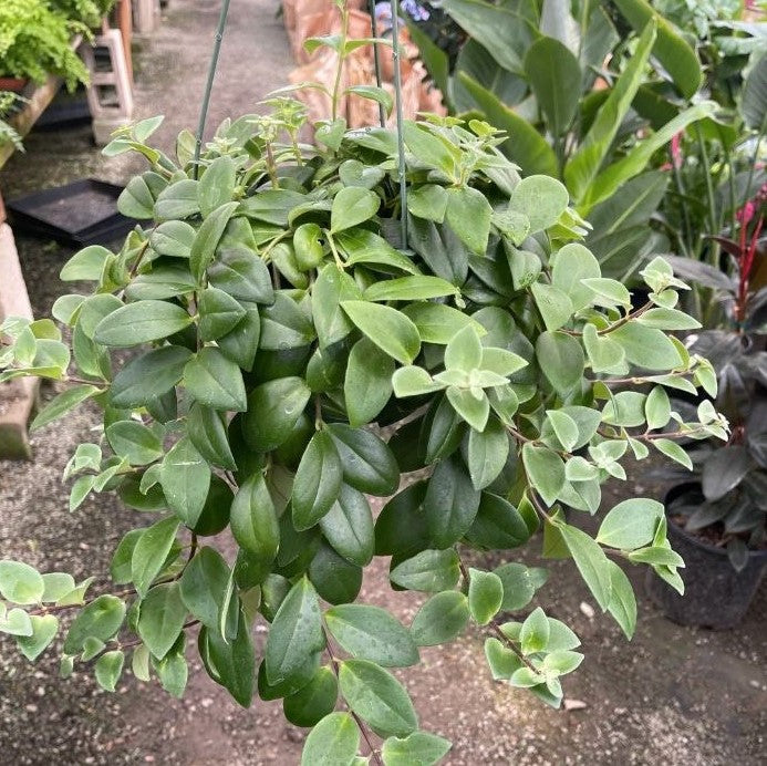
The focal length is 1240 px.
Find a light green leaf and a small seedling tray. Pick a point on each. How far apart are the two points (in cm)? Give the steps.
Light green leaf: at (141, 323), depth ~ 87.0 cm
Small seedling tray: at (73, 213), depth ~ 315.4 cm
Difference across the image ~ 73.2 cm
Depth difference = 315.4 - 87.0 = 228.4 cm
Total distance = sqrt(difference across the image**2 + depth difference**2) = sqrt(73.2**2 + 228.4**2) = 239.8 cm
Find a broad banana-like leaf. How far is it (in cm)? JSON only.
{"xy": [607, 122], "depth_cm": 184.0}
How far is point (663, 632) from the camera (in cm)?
202.5
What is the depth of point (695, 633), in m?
2.031
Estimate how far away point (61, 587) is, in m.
0.973
